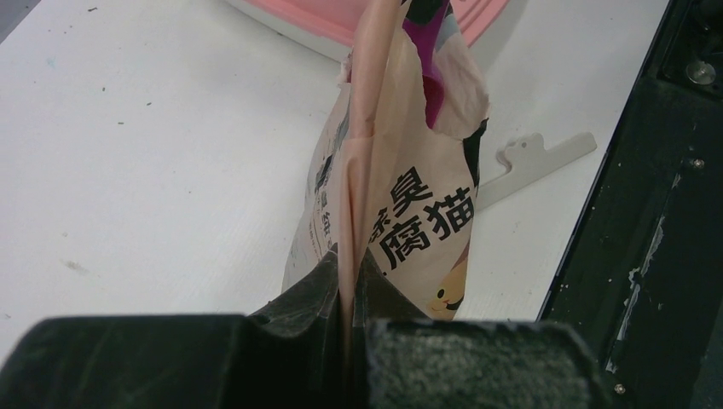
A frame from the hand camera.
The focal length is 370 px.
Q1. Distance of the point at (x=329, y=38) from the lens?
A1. 34.7 centimetres

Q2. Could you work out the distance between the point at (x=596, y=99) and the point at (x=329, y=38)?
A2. 29.6 centimetres

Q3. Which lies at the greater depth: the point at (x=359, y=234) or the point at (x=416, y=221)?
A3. the point at (x=416, y=221)

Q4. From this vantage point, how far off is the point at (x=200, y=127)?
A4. 41.4 centimetres

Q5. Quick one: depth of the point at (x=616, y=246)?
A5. 35.9 centimetres

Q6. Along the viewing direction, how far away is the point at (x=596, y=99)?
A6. 40.4 centimetres

